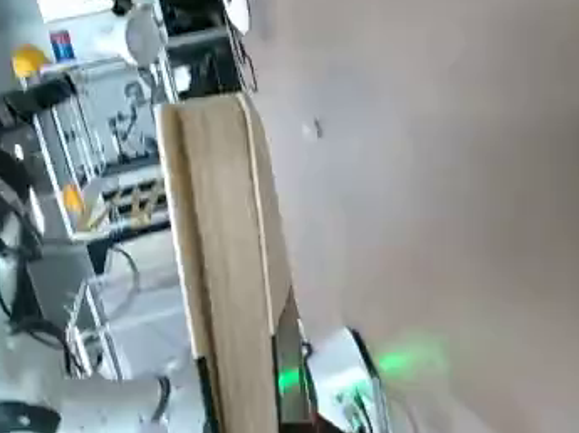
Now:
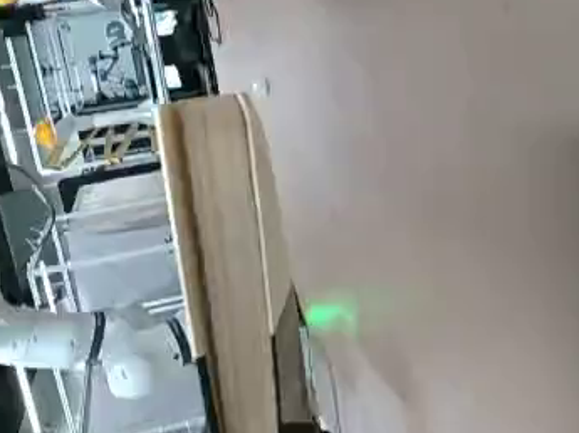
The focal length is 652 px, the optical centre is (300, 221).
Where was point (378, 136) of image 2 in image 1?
[472, 167]
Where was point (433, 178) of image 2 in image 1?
[556, 207]
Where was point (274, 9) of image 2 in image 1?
[323, 47]
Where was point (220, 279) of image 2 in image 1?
moved
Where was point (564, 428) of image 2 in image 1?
out of view
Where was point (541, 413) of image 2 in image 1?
out of view
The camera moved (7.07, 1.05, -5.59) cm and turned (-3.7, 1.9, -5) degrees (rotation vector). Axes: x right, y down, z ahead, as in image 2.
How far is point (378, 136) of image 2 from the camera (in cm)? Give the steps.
Same point in image 1: (472, 167)
Lens distortion: small
Without the rotation = (472, 167) rotated by (3.7, -1.9, 5) degrees = (456, 139)
Disparity in x = 456 - 378 = 78 px
Pixels from centre = 456 - 300 = 156 px
Depth = (focal length · move right - pixels from centre · move ahead) / disparity = (652 · 7.07 - 156 · (-5.59)) / 78 = (4609.64 - (-872.04)) / 78 = 5481.68 / 78 = 70.3 cm
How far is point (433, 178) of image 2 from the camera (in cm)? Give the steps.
Same point in image 1: (556, 207)
Lens distortion: small
Without the rotation = (556, 207) rotated by (3.7, -1.9, 5) degrees = (534, 186)
Disparity in x = 534 - 433 = 101 px
Pixels from centre = 534 - 300 = 234 px
Depth = (focal length · move right - pixels from centre · move ahead) / disparity = (652 · 7.07 - 234 · (-5.59)) / 101 = (4609.64 - (-1308.06)) / 101 = 5917.7 / 101 = 58.6 cm
